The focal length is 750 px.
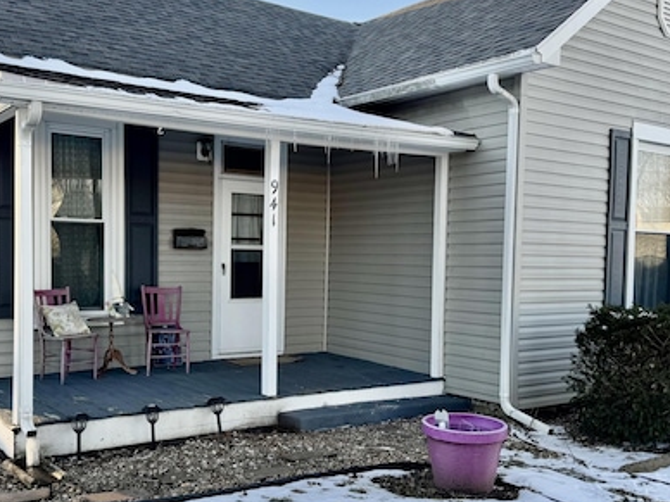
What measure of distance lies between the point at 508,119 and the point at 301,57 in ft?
9.97

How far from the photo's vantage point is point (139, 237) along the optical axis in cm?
668

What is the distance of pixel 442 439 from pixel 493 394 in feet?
7.66

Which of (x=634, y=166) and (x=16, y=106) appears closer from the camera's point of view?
(x=16, y=106)

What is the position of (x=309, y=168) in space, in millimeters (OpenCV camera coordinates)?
(-276, -878, 8023)

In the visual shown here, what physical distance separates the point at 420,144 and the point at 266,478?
3.11m

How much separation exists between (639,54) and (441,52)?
1857 millimetres

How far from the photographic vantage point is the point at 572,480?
188 inches

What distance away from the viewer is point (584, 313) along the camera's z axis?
700cm

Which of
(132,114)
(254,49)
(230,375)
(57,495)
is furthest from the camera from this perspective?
(254,49)

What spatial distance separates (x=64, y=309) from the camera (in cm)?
593

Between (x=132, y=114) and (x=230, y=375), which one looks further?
(x=230, y=375)

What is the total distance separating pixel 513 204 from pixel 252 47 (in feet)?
11.8

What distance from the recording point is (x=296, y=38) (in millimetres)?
9061

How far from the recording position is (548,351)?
675cm

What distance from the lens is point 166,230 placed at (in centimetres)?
692

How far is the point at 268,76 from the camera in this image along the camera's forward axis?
25.6 feet

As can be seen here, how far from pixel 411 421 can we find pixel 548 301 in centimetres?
161

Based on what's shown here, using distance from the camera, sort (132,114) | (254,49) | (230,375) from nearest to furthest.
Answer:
(132,114), (230,375), (254,49)

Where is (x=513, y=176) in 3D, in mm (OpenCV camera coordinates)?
(1452, -602, 6339)

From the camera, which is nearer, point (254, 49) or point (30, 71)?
point (30, 71)

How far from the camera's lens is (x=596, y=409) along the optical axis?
5.99 metres

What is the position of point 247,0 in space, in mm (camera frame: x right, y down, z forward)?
(-1114, -3154, 9553)
